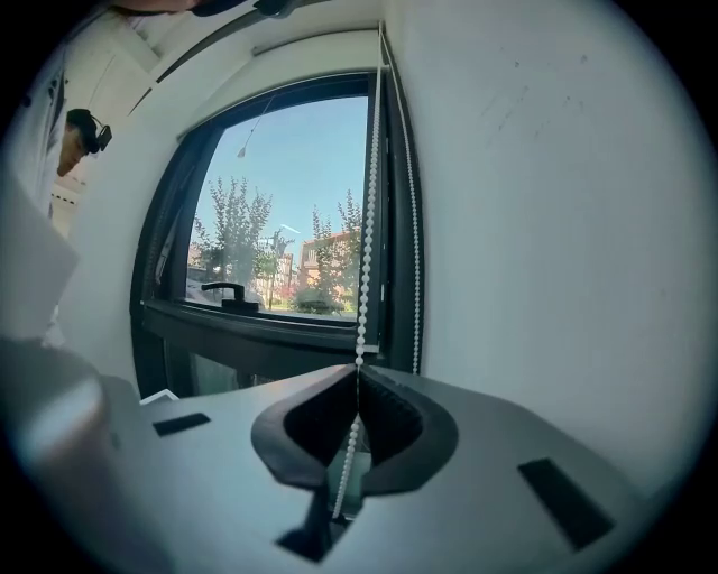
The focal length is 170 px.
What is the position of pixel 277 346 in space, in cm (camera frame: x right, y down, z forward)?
(-13.2, 10.0, 24.9)

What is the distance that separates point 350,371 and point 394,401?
0.032 m

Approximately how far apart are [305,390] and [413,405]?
0.047m

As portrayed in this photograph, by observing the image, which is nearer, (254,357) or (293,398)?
(293,398)

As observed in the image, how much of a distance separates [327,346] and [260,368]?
5.37 inches

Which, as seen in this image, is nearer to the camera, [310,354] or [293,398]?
[293,398]

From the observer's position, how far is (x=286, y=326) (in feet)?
0.822

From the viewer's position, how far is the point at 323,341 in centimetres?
22.9

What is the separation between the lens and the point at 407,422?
0.061 metres

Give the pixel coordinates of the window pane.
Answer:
(281, 212)

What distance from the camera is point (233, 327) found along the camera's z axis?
0.252 meters

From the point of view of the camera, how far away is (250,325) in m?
0.247

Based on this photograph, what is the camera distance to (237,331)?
254mm

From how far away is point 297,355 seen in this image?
0.245 metres

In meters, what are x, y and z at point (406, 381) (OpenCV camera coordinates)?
(0.024, 0.049, 0.078)

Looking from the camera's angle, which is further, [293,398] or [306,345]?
[306,345]

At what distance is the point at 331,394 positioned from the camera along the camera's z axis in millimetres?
75

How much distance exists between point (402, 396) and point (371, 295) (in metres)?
0.166
